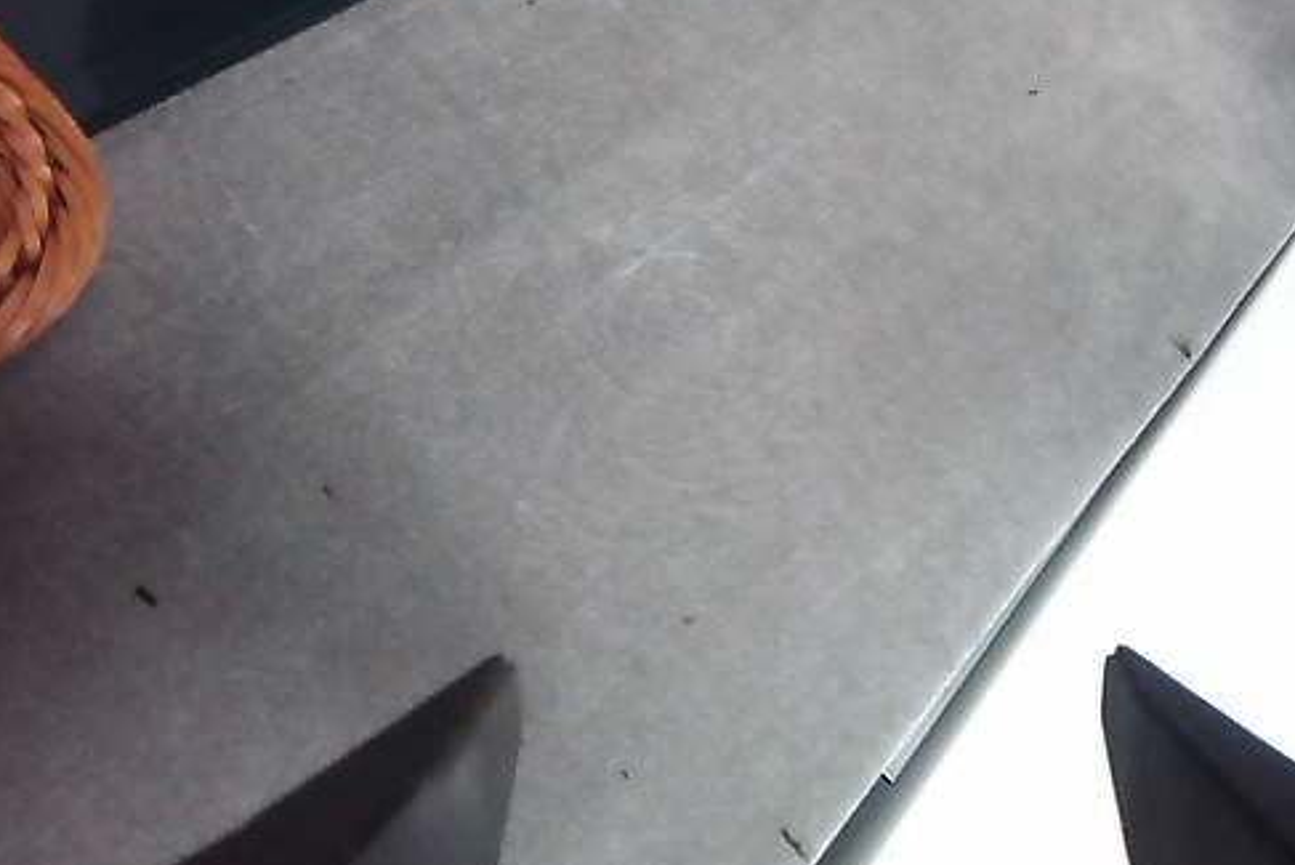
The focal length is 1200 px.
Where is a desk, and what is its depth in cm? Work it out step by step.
Pixel: (743, 288)
Endpoints: (323, 27), (1032, 563)
Apparent span = sqrt((1032 - 323)**2 + (563 - 27)**2) = 889 px
Actual span ~ 25.1 cm
Depth = focal length * actual span / apparent span = 1200 * 25.1 / 889 = 33.9 cm
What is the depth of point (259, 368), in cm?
29.0
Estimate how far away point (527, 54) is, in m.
0.35
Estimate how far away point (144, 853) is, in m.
0.24
